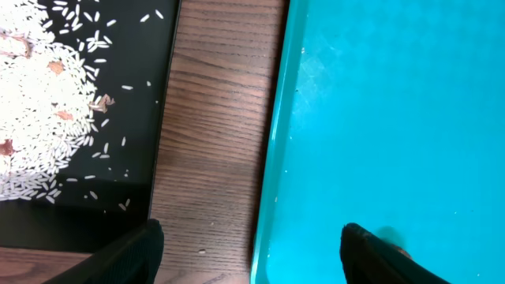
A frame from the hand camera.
> Teleop check — nudging the hand 50 mm forward, would it still be short of the teal tray near column 387, row 154? (Y/N)
Y
> Forward distance along the gripper's axis, fingertips to the black tray near column 69, row 226?
58 mm
> Side offset from my fingertips to the teal tray near column 387, row 154?
109 mm to the right
> In this wrist-cam shot, is the black tray near column 69, row 226 on the left or the right side of the fingers?
left
